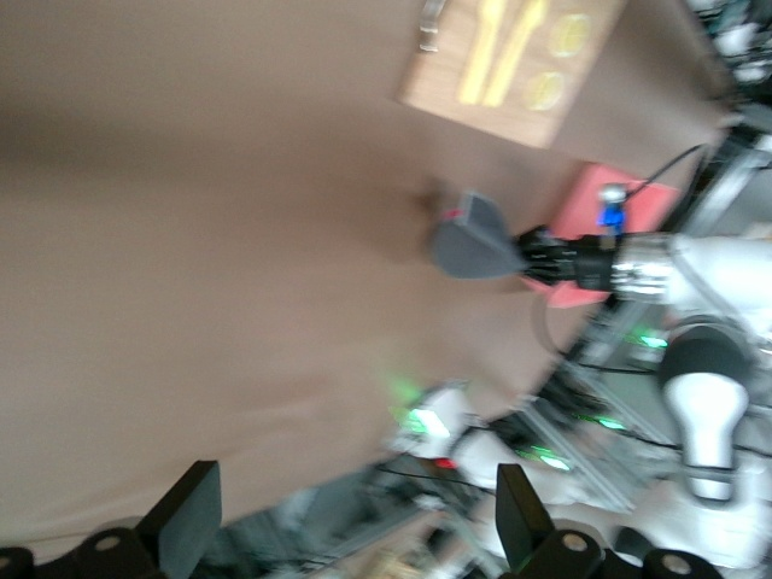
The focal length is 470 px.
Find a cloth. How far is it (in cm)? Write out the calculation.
Location: (473, 239)
Opposite edges: (432, 261), (505, 226)
Size in the image = sqrt((505 - 432)**2 + (261 - 226)**2) = 81 px
Physical size ~ 12.0 cm
Distance = focal length * physical size / size in the image = 470 * 12.0 / 81 = 69.6 cm
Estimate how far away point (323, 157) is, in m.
0.567
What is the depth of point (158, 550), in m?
0.112
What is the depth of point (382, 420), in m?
1.122
